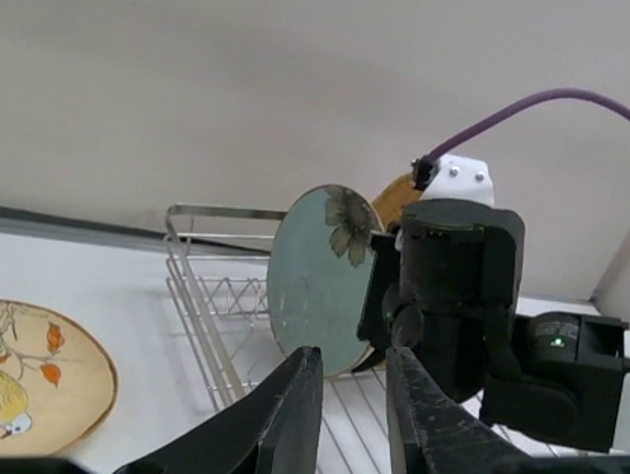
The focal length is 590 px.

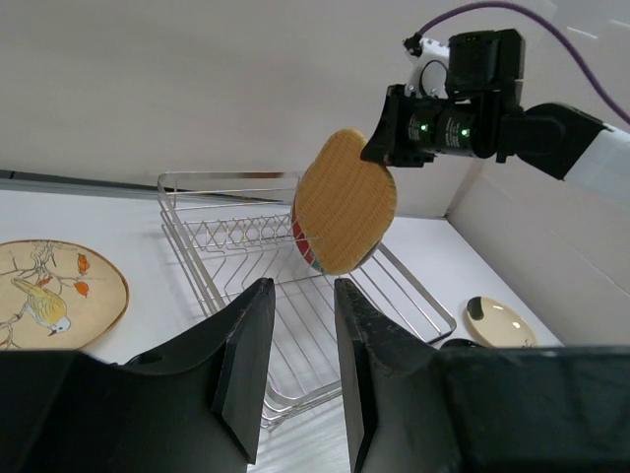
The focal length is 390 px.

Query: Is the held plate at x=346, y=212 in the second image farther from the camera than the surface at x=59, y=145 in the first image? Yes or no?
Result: No.
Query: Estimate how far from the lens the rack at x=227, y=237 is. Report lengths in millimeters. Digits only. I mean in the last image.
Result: 691
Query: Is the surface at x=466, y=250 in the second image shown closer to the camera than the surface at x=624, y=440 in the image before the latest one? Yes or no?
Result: No.
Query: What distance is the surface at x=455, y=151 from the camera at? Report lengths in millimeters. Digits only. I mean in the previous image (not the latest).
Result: 836
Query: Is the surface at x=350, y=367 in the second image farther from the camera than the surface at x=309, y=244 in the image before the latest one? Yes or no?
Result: No.
